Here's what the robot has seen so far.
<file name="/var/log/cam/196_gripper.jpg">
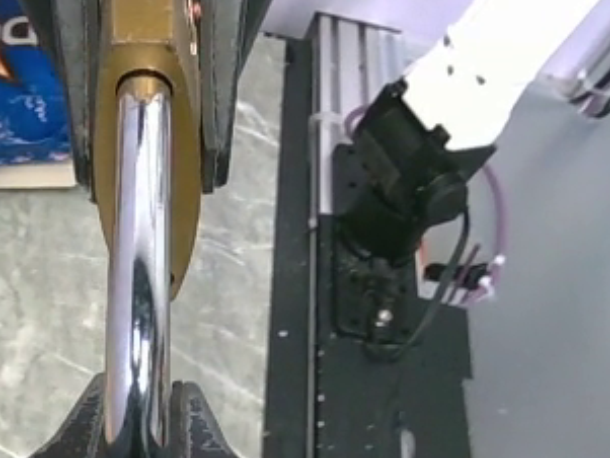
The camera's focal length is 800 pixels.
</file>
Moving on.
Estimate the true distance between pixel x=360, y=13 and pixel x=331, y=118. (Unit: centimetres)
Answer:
Pixel x=360, y=13 and pixel x=331, y=118 are 15.8 centimeters apart.
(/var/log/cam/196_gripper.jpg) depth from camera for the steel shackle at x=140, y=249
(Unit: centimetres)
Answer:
The steel shackle at x=140, y=249 is at a depth of 10.2 centimeters.
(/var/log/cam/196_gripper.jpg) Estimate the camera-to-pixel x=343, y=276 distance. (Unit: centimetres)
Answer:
The range from the camera to pixel x=343, y=276 is 62.9 centimeters.
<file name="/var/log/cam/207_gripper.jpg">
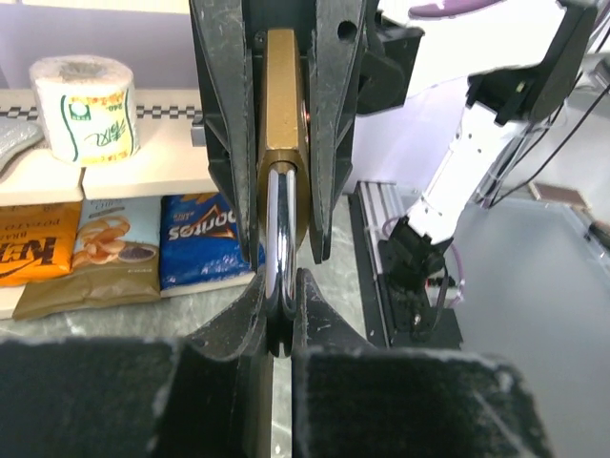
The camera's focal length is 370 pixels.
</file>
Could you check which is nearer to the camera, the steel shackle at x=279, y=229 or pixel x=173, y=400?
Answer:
Between the steel shackle at x=279, y=229 and pixel x=173, y=400, the one closer to the camera is pixel x=173, y=400.
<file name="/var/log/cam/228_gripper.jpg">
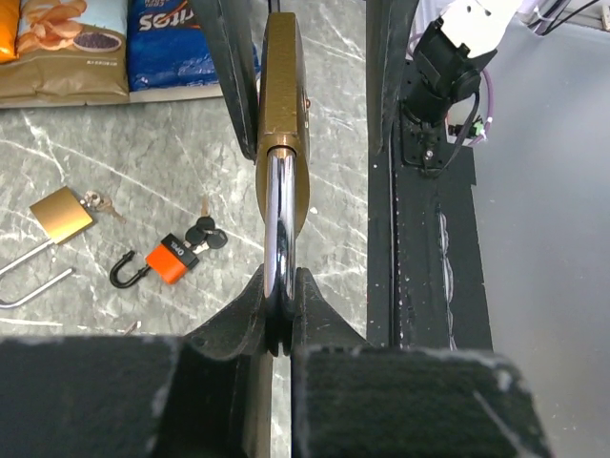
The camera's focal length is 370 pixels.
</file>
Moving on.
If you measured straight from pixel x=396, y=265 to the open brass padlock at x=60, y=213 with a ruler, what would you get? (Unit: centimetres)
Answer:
The vector from pixel x=396, y=265 to the open brass padlock at x=60, y=213 has a length of 40.0 centimeters.
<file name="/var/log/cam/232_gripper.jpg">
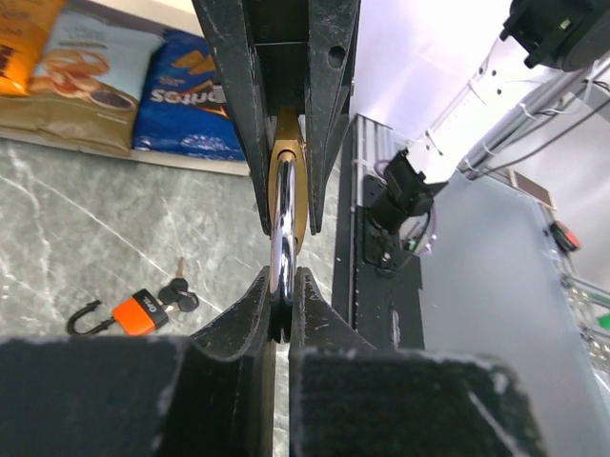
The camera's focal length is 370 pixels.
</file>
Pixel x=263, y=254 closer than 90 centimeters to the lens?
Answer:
Yes
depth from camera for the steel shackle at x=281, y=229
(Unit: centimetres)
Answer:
Along the camera's viewing axis, the steel shackle at x=281, y=229 is 13.5 centimeters out.
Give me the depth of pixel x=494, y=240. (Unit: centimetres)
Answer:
In camera coordinates, pixel x=494, y=240 has a depth of 78.3 centimeters.
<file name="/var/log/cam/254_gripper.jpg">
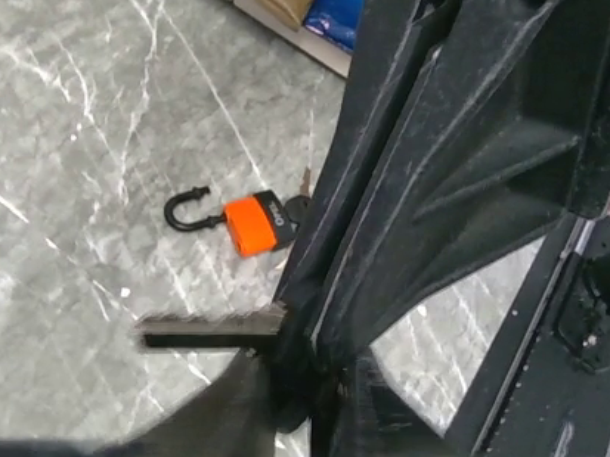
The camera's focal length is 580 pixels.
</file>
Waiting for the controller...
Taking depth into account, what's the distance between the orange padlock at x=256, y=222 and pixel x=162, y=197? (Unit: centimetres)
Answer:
The distance from the orange padlock at x=256, y=222 to pixel x=162, y=197 is 7.1 centimeters.
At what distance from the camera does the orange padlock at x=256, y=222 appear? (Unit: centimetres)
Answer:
The camera is separated from the orange padlock at x=256, y=222 by 43.6 centimeters.
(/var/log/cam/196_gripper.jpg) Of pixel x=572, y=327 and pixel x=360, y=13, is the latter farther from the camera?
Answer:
Yes
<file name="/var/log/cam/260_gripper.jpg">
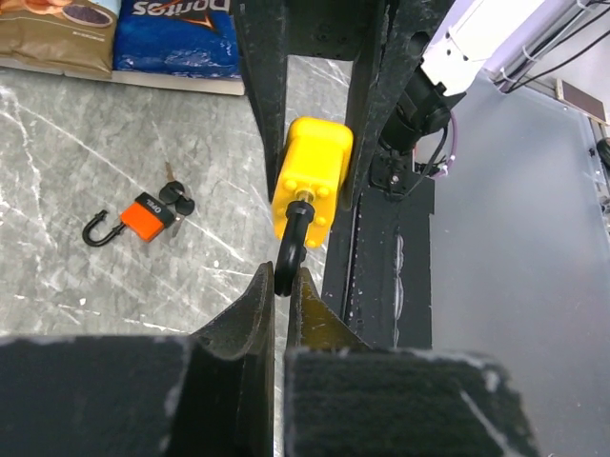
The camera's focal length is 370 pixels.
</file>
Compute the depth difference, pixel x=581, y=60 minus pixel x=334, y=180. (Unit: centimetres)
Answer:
The distance from the camera to pixel x=581, y=60 exceeds that to pixel x=334, y=180 by 68.5 centimeters.
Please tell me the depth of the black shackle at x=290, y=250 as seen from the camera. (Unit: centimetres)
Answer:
The black shackle at x=290, y=250 appears at a camera distance of 13.2 centimeters.
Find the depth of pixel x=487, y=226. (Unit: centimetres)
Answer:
Pixel x=487, y=226 lies at roughly 60.0 centimeters from the camera.
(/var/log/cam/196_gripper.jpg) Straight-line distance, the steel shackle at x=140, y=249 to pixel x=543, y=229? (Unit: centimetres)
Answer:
The distance from the steel shackle at x=140, y=249 to pixel x=543, y=229 is 69.2 centimeters.
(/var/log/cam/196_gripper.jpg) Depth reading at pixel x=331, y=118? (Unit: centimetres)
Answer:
Pixel x=331, y=118 lies at roughly 75.5 centimeters from the camera.
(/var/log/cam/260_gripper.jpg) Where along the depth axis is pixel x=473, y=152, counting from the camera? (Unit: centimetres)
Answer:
Pixel x=473, y=152 has a depth from the camera of 66.2 centimeters.
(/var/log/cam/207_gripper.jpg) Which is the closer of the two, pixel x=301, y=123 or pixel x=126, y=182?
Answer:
Of pixel x=301, y=123 and pixel x=126, y=182, the camera is closer to pixel x=301, y=123.
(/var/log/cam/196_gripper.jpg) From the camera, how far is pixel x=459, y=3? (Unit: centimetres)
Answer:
The depth of pixel x=459, y=3 is 85.1 centimeters.
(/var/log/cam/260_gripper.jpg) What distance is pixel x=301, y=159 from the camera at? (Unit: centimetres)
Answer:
The estimated depth of pixel x=301, y=159 from the camera is 14.6 centimeters.
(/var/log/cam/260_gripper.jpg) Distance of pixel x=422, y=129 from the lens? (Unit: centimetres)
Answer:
Seen from the camera, pixel x=422, y=129 lies at a depth of 52.0 centimeters.
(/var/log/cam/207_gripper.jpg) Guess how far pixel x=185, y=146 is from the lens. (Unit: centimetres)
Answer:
The estimated depth of pixel x=185, y=146 from the camera is 49.2 centimeters.
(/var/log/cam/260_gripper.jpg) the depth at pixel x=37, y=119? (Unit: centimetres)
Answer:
Pixel x=37, y=119 sits 44.5 centimeters from the camera.
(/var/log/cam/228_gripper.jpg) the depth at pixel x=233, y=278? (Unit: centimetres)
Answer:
Pixel x=233, y=278 sits 43.5 centimeters from the camera.
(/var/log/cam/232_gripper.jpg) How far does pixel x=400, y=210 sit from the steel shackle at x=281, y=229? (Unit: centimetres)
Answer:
Going straight from the steel shackle at x=281, y=229 to pixel x=400, y=210 covers 49.8 centimeters.
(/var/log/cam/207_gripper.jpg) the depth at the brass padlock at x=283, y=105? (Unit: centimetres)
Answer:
From the lens, the brass padlock at x=283, y=105 is about 10.9 centimeters away.
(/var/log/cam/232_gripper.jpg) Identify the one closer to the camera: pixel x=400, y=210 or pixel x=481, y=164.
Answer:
In the comparison between pixel x=400, y=210 and pixel x=481, y=164, the closer to the camera is pixel x=400, y=210.
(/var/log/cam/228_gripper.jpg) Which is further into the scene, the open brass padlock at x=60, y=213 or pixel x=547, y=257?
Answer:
Between the open brass padlock at x=60, y=213 and pixel x=547, y=257, the more distant from the lens is pixel x=547, y=257.
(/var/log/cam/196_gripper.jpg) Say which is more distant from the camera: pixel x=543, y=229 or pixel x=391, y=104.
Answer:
Looking at pixel x=543, y=229 and pixel x=391, y=104, the one further back is pixel x=543, y=229.
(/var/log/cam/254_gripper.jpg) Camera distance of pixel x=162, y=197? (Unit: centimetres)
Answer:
Along the camera's viewing axis, pixel x=162, y=197 is 43.7 centimeters out.
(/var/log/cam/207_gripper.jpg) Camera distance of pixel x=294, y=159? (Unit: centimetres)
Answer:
The depth of pixel x=294, y=159 is 10.5 centimeters.
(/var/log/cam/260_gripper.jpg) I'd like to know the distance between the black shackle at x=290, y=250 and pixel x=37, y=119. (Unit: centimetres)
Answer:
A straight line from the black shackle at x=290, y=250 to pixel x=37, y=119 would be 46.7 centimeters long.
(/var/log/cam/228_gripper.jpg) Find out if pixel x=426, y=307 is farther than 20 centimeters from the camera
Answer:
Yes
